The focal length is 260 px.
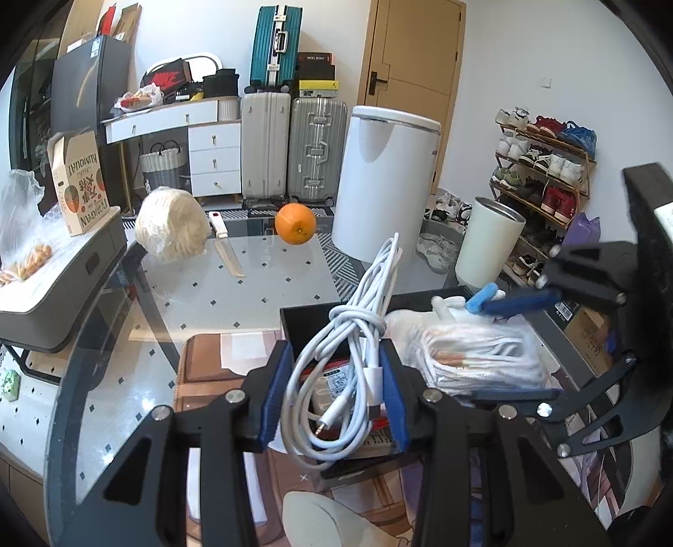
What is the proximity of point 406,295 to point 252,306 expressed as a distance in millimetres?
172

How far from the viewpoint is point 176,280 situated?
0.301 metres

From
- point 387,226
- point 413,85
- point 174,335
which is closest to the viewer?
point 174,335

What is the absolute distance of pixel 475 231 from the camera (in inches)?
12.56

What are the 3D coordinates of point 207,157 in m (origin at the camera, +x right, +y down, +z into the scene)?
(-0.801, -0.773, 1.357)

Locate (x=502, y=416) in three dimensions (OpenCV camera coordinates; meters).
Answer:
(0.053, 0.043, 0.060)

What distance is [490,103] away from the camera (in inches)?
56.59

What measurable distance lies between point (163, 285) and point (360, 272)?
275 millimetres

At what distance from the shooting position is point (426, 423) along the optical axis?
0.067 m

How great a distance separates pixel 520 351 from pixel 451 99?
256.8 cm

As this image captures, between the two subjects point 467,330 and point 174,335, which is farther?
point 174,335

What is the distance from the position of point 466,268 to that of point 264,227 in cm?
34.3

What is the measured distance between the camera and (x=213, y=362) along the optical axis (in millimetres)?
213

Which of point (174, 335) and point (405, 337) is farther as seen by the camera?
point (174, 335)

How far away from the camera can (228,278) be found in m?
0.317

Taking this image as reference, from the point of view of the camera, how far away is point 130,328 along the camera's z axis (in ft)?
0.735

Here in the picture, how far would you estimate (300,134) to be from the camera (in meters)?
1.401

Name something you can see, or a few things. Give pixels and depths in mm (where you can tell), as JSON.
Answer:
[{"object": "glass table", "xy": [202, 294]}, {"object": "coiled white cable", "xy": [358, 336]}, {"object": "knife", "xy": [227, 246], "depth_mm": 376}]
